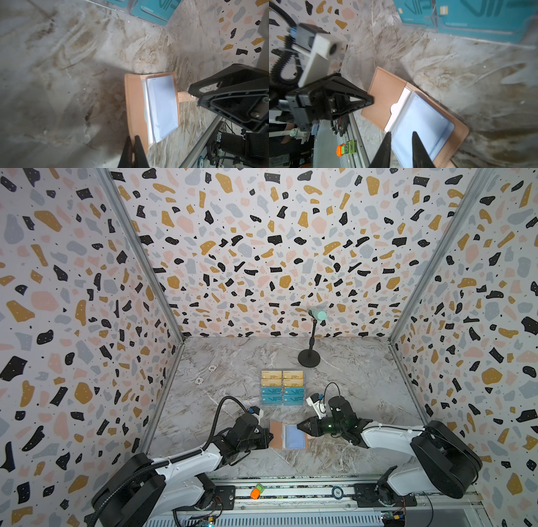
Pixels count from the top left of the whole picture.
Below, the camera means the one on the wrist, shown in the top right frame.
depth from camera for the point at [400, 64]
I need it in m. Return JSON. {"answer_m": 0.194}
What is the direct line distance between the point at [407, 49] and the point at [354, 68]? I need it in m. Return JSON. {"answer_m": 0.278}
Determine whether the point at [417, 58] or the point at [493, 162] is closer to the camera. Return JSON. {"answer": "point at [493, 162]"}
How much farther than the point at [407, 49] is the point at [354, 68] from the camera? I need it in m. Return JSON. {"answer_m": 0.192}
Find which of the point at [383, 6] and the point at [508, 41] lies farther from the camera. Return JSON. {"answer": "point at [383, 6]"}
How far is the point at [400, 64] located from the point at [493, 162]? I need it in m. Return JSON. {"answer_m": 0.172}
